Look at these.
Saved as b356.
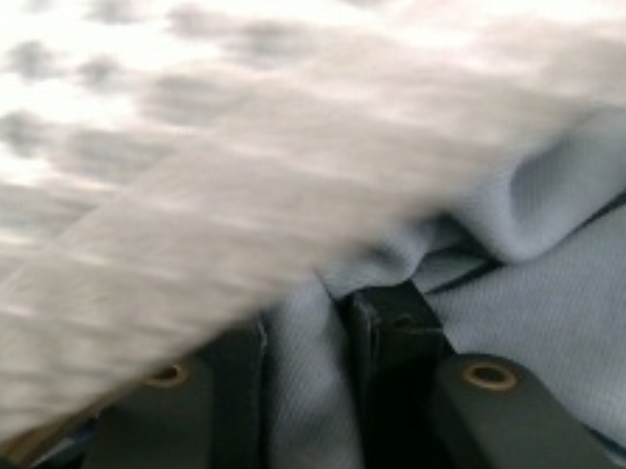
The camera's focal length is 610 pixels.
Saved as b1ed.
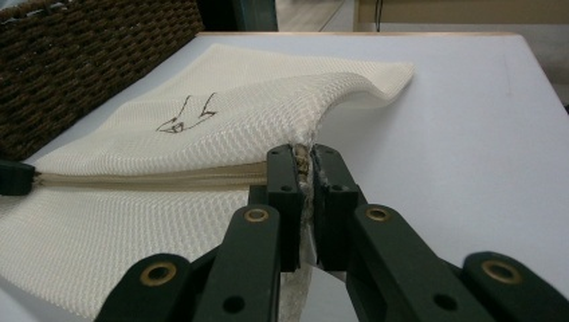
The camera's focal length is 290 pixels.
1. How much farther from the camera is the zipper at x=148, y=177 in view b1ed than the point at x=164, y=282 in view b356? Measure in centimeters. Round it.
13 cm
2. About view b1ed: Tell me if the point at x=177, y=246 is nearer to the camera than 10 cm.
no
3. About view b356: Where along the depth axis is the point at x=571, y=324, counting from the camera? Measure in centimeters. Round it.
roughly 11 cm
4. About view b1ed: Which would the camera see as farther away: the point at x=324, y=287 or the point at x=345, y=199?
the point at x=324, y=287
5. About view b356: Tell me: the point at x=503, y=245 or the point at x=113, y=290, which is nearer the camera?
the point at x=113, y=290
